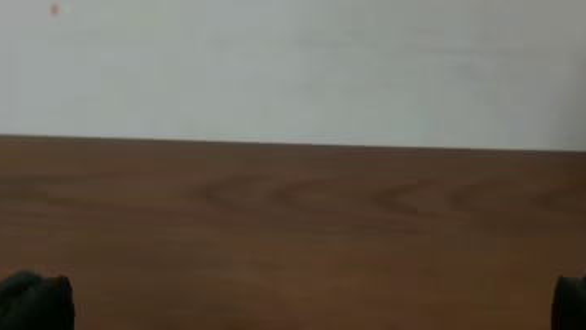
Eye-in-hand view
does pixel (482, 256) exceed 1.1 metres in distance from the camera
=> Nope
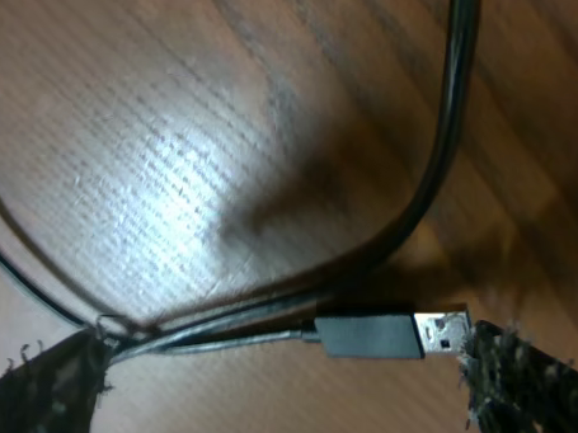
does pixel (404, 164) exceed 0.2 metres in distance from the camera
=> Nope
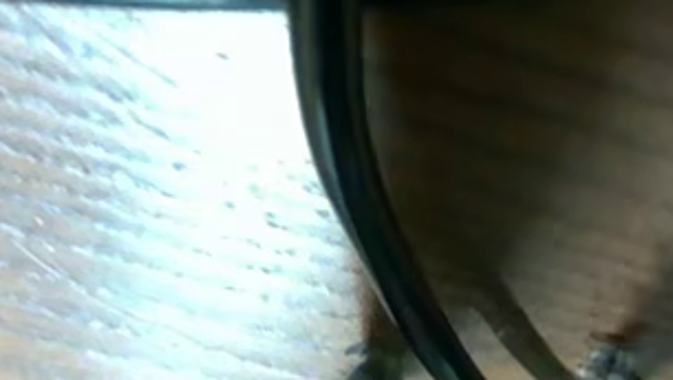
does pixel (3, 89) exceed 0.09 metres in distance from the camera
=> Nope
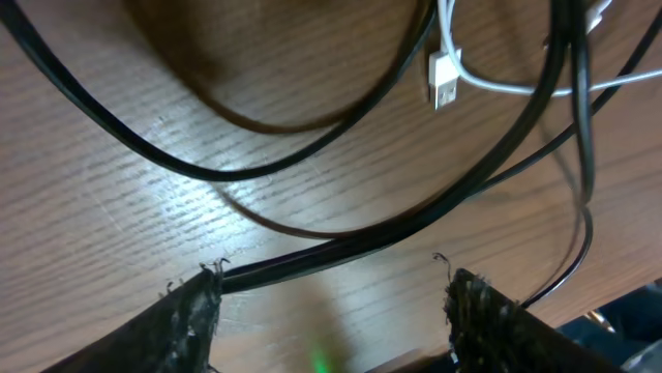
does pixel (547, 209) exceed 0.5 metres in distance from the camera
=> Nope
